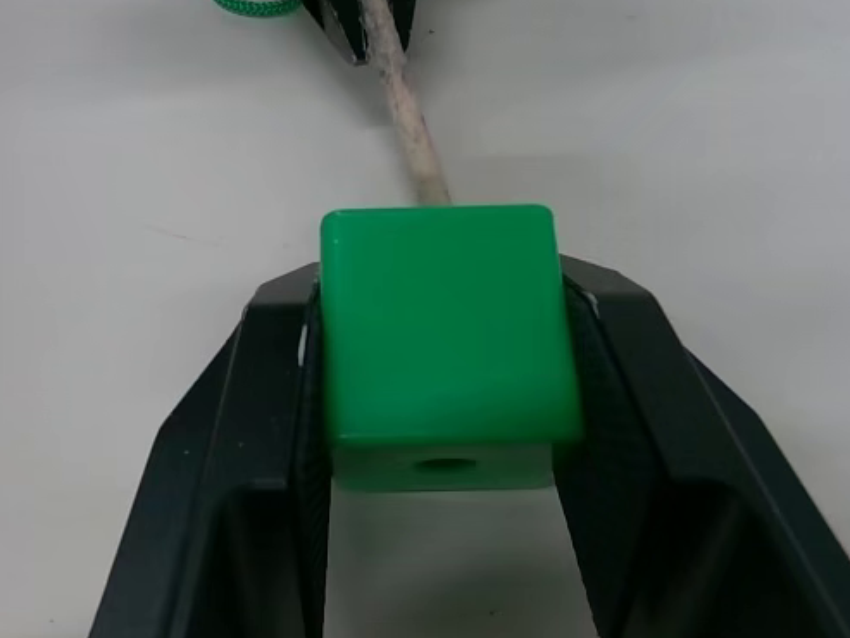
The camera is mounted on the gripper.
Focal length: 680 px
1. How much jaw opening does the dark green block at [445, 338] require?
2.7 centimeters.
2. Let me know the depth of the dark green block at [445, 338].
7.3 centimeters.
